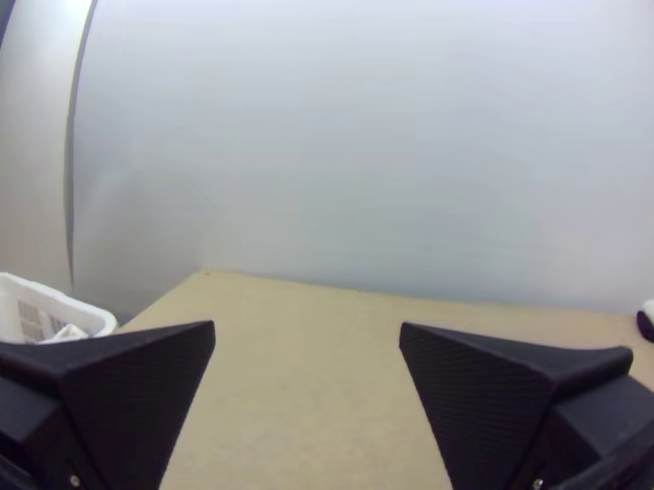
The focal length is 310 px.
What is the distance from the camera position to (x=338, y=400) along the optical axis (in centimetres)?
27.2

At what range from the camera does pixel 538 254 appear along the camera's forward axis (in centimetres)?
55.4

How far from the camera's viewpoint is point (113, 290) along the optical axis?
594 millimetres

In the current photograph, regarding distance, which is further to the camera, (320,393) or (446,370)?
(320,393)

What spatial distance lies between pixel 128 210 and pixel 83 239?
0.596ft

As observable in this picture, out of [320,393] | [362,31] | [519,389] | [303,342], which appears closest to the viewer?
[519,389]

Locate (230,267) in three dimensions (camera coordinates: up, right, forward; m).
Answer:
(-0.042, -0.181, 0.568)

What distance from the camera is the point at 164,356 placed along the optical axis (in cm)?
6.9

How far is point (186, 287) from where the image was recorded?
1.550ft

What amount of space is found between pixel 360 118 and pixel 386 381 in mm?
405

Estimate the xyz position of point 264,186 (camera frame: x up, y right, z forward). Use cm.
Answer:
(10.1, -10.6, 52.7)

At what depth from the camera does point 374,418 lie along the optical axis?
25.1 cm

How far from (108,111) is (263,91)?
34.9cm

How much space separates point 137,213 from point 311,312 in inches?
15.86

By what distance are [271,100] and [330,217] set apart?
9.02 inches

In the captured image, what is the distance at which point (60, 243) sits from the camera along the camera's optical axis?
0.59 metres

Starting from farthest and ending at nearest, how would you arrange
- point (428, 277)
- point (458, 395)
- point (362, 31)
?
point (428, 277), point (362, 31), point (458, 395)

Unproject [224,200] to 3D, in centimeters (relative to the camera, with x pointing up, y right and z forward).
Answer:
(8.1, -18.1, 53.3)

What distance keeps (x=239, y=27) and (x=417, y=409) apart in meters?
0.64

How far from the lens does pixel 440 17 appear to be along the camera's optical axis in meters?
0.45

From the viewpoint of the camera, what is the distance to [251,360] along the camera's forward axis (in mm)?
317

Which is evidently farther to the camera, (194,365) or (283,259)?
(283,259)

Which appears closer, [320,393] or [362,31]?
[320,393]
